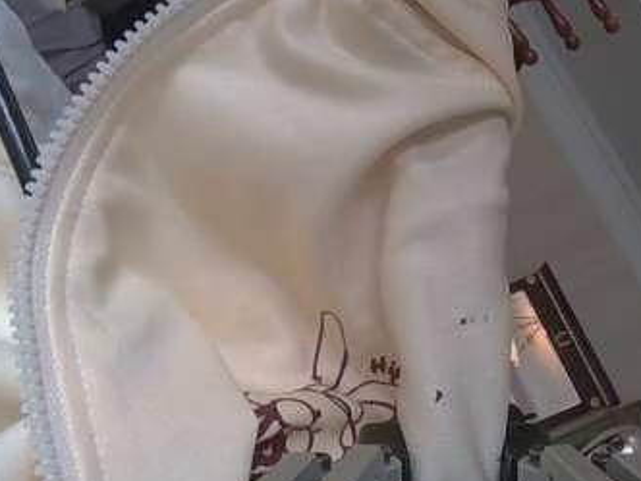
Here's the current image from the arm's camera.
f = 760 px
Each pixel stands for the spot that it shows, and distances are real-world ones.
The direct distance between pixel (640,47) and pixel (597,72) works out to 47 centimetres.
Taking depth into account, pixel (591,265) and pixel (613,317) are 28 centimetres apart.
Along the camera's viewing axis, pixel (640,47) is 318 centimetres out.
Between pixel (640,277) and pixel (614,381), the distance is 55 centimetres.
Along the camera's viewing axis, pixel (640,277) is 355 centimetres out.
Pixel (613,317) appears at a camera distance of 349 centimetres.
